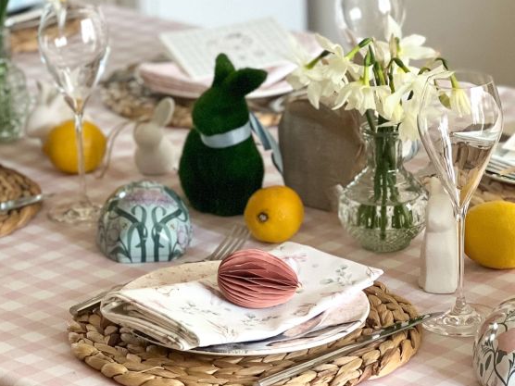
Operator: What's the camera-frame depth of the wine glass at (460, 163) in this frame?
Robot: 1.8m
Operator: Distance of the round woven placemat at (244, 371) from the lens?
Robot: 1.8m
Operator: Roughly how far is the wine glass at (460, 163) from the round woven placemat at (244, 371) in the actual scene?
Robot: 0.3m
